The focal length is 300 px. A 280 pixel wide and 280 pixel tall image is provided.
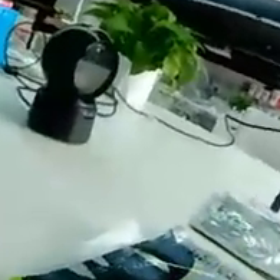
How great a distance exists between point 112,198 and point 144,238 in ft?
0.179

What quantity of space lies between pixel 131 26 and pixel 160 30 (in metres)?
0.076

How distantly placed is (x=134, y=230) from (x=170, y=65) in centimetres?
63.3

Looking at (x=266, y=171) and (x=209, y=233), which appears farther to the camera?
(x=266, y=171)

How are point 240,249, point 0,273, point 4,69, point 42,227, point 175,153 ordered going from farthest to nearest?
point 4,69 → point 175,153 → point 240,249 → point 42,227 → point 0,273

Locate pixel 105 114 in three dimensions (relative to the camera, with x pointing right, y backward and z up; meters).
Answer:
(-0.066, -0.583, 0.049)

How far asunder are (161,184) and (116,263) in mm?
193

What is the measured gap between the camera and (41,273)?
0.449ft

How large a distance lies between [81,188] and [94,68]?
0.518ft

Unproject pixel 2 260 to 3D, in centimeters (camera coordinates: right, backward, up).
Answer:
(-6.6, -13.4, -6.2)

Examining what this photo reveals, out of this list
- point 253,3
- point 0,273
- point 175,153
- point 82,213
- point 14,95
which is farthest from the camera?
point 253,3

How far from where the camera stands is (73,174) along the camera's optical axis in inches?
10.74

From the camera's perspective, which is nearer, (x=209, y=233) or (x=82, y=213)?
(x=82, y=213)

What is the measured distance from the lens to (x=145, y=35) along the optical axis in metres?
0.777

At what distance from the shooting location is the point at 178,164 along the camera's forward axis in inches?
18.36

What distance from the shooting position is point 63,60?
0.325 m

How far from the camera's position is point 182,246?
211mm

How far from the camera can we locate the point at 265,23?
4498mm

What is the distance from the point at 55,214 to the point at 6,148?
0.334 ft

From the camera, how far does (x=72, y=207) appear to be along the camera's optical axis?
217mm

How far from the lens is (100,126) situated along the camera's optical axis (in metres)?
0.484

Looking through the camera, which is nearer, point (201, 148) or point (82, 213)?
point (82, 213)

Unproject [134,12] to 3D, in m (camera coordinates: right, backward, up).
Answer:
(0.001, -0.765, 0.336)
